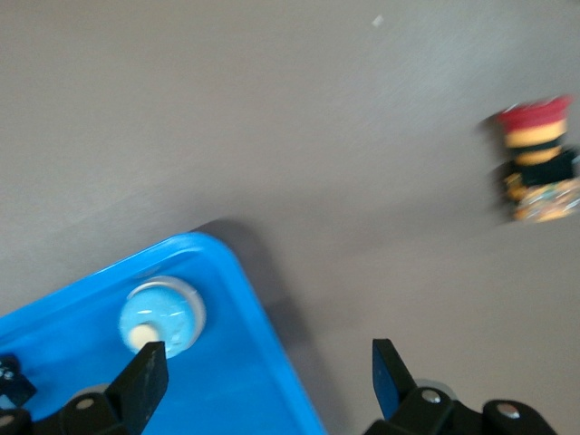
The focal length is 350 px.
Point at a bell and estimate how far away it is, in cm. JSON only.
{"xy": [163, 314], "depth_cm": 25.7}
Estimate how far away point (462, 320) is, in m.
0.278
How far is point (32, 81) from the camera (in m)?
0.273
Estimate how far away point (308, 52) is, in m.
0.252
